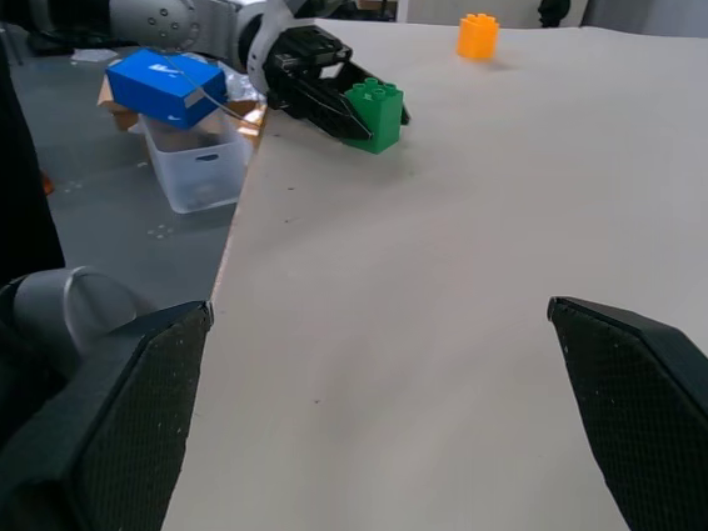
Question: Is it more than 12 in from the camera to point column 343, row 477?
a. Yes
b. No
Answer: b.

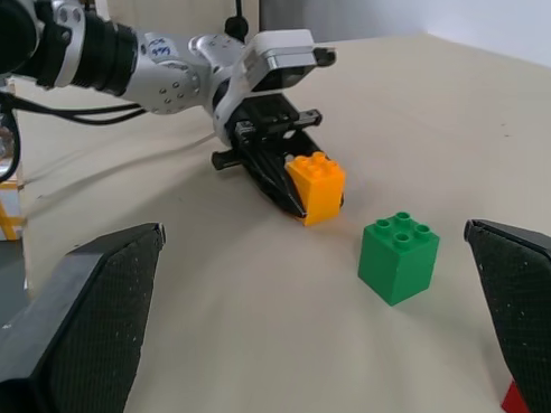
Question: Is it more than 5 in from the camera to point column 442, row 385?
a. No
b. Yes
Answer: b.

